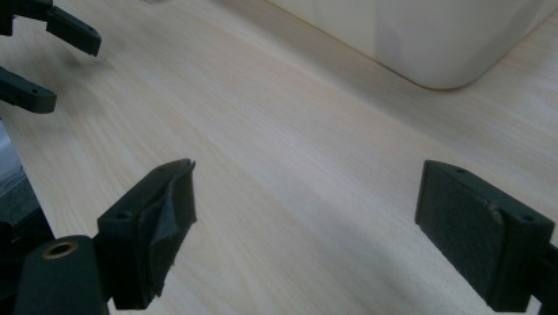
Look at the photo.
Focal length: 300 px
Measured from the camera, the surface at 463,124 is 166 mm away.
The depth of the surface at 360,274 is 138 mm.
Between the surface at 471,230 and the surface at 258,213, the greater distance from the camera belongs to the surface at 258,213.
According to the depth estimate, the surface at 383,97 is 186 mm from the camera.
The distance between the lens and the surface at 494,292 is 68 mm.
